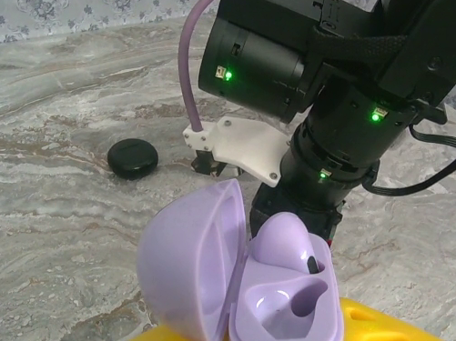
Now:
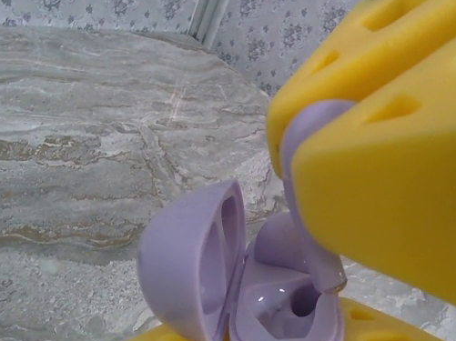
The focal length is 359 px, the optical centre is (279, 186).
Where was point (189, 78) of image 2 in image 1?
hidden
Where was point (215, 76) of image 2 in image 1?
hidden
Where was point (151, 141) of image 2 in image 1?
hidden
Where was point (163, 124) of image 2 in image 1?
hidden
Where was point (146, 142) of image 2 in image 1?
hidden
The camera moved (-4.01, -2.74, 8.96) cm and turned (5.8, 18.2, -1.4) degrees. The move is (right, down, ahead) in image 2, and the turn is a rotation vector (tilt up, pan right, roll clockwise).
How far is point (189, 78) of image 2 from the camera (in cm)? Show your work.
In image 1: hidden, so can't triangulate
Depth by eye ≈ 56.6 cm
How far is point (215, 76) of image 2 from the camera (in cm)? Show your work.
In image 1: hidden, so can't triangulate
Depth by eye ≈ 61.8 cm
